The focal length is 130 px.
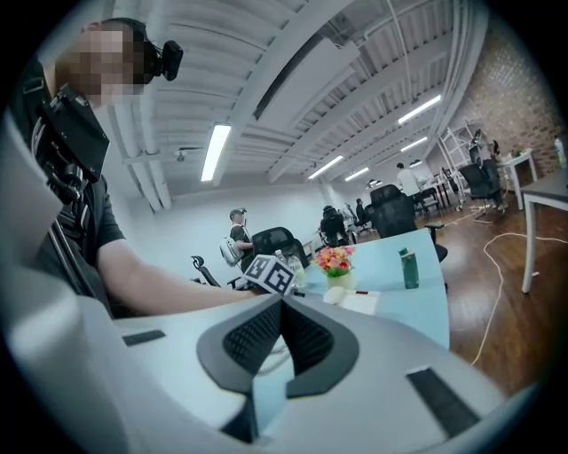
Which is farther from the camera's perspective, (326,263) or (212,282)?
(212,282)

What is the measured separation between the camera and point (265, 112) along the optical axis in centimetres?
149.6

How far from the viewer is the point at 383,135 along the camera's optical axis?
3451 mm

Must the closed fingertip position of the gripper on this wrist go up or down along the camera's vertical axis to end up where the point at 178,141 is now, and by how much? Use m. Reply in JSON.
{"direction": "up", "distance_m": 1.424}

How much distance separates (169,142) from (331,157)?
13.856 feet

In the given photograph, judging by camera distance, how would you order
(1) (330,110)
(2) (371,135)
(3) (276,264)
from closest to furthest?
(3) (276,264) → (1) (330,110) → (2) (371,135)

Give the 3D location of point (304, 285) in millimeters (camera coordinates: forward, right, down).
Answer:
(691, 110, 320)

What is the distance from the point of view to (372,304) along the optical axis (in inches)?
10.69

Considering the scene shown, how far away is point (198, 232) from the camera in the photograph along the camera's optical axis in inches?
99.87

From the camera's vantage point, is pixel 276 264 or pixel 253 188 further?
pixel 253 188

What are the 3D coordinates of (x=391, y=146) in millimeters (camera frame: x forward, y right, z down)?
(3748, 3963, -2949)

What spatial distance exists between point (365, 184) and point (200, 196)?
5613 mm

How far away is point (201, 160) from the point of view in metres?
2.25

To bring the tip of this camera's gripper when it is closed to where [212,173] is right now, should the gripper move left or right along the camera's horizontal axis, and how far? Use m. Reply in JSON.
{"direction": "left", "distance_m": 1.169}

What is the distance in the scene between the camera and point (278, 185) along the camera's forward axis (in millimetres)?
3891

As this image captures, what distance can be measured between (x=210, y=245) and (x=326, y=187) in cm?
415.9

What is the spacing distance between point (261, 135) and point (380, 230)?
258.8cm

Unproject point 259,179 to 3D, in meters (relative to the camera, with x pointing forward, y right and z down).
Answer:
(3.618, -0.701, -1.314)

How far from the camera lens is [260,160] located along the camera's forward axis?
10.346ft

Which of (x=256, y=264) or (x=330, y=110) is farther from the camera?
(x=330, y=110)

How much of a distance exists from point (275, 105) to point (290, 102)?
0.21m

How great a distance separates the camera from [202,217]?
2647mm

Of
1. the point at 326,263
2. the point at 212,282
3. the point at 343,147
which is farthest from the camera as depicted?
the point at 343,147

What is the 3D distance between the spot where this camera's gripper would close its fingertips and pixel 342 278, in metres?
0.45

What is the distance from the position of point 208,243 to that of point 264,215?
5.007ft

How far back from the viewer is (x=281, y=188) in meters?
3.93

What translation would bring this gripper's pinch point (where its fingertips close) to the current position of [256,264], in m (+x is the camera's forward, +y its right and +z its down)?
(0.173, -0.053, 0.030)
